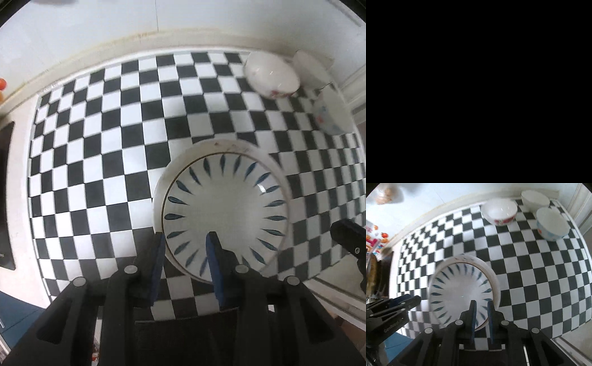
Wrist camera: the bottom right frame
measured depth of pixel (449, 206): 35 cm
larger camera distance pixel (418, 320) or pixel (433, 278): pixel (418, 320)
pixel (445, 317) depth from viewpoint: 15 cm
camera-nearest of pixel (501, 341) and pixel (470, 201): pixel (501, 341)
depth reading for pixel (416, 271): 35 cm
